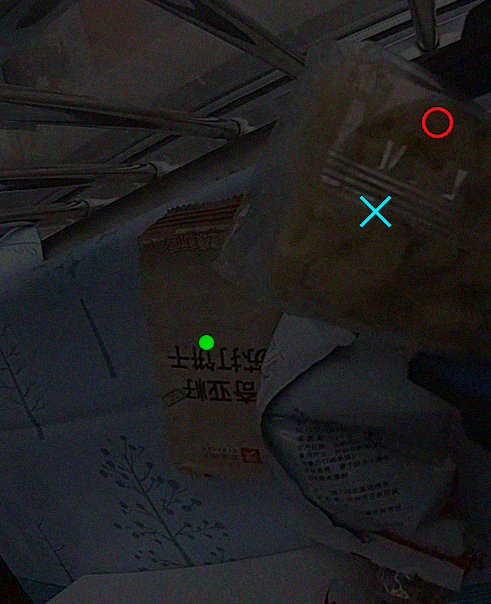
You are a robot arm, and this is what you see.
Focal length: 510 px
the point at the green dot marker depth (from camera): 21.1cm
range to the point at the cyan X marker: 9.7cm
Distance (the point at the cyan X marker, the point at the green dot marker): 12.7cm
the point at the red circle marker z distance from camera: 9.1cm
